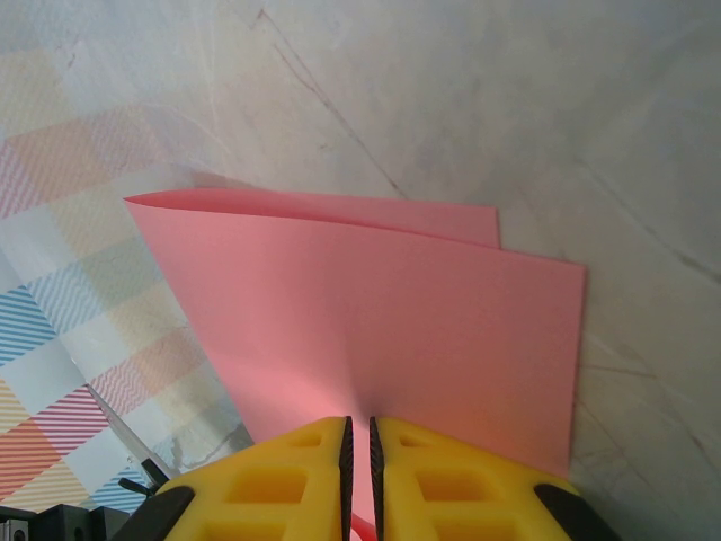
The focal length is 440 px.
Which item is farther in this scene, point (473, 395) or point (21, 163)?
point (21, 163)

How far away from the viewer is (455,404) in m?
0.072

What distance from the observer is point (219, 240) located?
9.3 centimetres

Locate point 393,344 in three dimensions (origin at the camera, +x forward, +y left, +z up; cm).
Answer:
(7.5, -0.7, -1.2)

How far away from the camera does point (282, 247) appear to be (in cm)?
8.1

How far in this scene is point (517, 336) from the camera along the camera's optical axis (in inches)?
2.22

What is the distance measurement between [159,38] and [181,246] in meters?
0.043

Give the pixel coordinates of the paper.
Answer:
(383, 304)

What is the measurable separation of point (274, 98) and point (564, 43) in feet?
0.138

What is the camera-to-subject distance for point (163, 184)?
0.109m

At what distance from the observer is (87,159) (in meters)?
0.141

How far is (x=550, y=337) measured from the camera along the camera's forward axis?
53mm

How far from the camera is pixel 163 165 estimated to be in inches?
4.09

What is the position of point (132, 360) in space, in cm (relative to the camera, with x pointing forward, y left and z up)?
(26.5, 13.4, -5.3)

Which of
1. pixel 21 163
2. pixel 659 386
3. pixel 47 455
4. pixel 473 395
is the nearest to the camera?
pixel 659 386

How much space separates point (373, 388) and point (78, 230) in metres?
0.174

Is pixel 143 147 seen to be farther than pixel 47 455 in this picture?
No

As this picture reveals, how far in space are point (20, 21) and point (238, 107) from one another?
0.097 m
